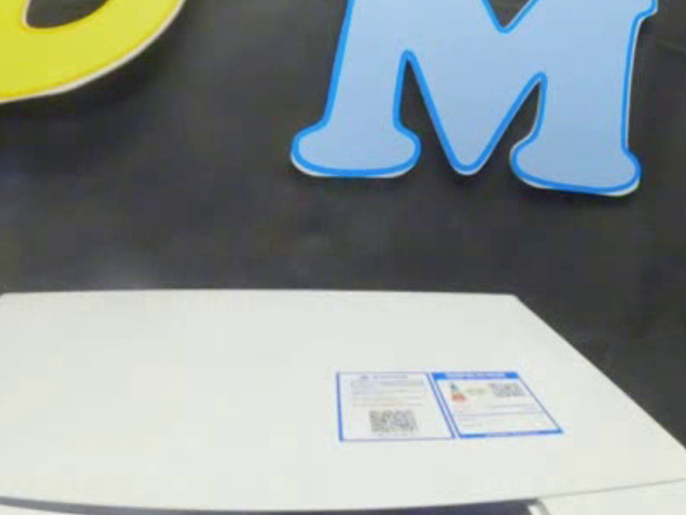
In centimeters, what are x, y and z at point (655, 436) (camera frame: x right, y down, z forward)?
(12.8, 8.2, 18.9)

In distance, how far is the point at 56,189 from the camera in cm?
46.2

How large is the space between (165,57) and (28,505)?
1.452 ft

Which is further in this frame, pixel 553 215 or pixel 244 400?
pixel 553 215

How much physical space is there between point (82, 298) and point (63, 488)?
0.244m

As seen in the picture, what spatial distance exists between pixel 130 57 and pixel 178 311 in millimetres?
291

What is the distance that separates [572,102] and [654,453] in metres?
0.452

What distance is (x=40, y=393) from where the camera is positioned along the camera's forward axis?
0.770 feet

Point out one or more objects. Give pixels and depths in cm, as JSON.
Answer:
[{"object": "white microwave", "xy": [215, 491], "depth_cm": 16.6}]

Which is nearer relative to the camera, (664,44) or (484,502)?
(484,502)

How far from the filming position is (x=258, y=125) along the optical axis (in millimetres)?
493

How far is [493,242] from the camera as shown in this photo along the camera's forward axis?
1.734 feet

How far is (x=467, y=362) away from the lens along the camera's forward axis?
271mm

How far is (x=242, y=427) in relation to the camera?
208 mm

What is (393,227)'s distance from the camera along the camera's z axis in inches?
20.46

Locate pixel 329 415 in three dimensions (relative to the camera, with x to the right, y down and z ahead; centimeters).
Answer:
(-0.7, 7.2, 21.7)

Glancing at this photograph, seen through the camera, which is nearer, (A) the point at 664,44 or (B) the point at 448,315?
(B) the point at 448,315

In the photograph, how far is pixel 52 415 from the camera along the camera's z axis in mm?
215
